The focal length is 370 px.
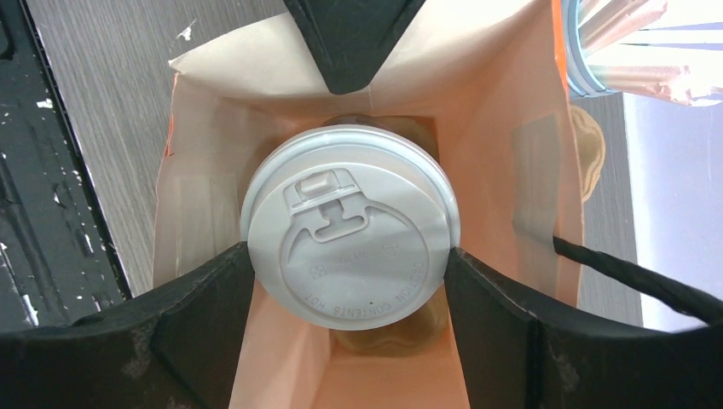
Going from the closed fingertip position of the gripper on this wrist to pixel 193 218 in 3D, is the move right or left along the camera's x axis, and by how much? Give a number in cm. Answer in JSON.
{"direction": "left", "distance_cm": 5.8}

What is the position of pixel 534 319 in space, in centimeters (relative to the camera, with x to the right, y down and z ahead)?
(3.7, 2.3, 7.6)

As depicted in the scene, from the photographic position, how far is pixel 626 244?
23.84 inches

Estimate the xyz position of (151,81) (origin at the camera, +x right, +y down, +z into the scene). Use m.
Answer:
(-0.168, -0.105, 0.299)

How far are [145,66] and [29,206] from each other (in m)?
0.136

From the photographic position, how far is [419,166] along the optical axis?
132mm

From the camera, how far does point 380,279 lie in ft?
0.464

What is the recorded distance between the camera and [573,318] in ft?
0.251

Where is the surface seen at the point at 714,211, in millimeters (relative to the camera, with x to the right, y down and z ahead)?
(528, 4, 539)

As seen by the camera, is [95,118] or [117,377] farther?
[95,118]

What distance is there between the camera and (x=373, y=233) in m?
0.133

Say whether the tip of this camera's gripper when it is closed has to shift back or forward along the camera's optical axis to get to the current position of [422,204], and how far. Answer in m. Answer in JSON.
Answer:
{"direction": "back", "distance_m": 0.022}

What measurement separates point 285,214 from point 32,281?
267 mm

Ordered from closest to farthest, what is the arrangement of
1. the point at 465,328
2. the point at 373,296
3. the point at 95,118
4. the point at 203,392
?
the point at 203,392
the point at 465,328
the point at 373,296
the point at 95,118

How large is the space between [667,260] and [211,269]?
29.73 inches

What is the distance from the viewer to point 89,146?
0.284m

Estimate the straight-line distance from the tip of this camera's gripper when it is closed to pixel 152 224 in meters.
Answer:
0.230

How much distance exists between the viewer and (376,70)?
114 millimetres

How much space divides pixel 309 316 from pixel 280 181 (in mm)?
58

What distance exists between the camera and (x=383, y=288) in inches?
5.64

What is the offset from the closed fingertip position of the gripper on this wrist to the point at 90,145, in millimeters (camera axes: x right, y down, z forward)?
(-204, -68, 135)

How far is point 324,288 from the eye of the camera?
0.472 feet

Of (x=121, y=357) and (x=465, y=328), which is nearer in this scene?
(x=121, y=357)

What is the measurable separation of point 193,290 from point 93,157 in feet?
0.849

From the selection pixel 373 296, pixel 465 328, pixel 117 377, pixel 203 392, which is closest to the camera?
pixel 117 377

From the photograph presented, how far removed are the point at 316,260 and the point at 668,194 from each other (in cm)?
68.0

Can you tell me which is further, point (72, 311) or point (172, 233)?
point (72, 311)
